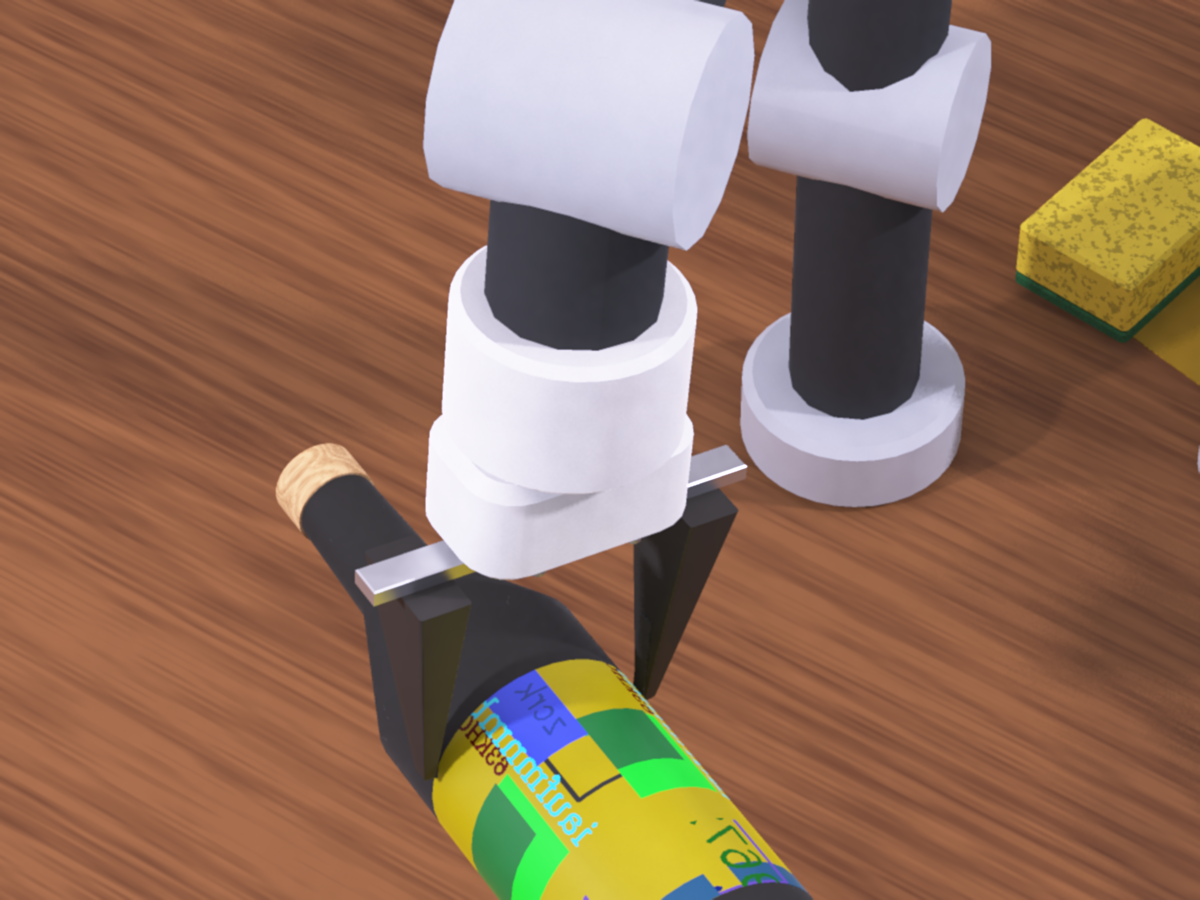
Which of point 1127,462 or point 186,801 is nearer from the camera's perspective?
point 186,801

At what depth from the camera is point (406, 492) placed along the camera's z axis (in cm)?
170.7

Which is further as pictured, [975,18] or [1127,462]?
[975,18]

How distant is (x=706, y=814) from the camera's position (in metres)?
1.296

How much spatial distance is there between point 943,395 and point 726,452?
38.2 centimetres

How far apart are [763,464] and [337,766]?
0.222 m

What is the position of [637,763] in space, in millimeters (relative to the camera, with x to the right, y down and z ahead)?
(12, 97, 1308)

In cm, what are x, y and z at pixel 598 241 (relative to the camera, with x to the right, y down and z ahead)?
(0.0, -5.9, 119.7)

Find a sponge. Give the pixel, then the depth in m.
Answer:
[1119,233], 1.758 m

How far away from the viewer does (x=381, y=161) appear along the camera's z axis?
183.9 cm

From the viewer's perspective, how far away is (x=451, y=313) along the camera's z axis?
1.237 metres

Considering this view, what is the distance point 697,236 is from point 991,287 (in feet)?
1.968

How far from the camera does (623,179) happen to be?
1166mm

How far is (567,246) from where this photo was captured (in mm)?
1198

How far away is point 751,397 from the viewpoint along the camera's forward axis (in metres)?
1.698

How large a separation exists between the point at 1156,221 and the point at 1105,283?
0.039 meters

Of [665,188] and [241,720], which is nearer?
[665,188]

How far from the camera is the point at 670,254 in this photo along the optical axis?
180.0 centimetres
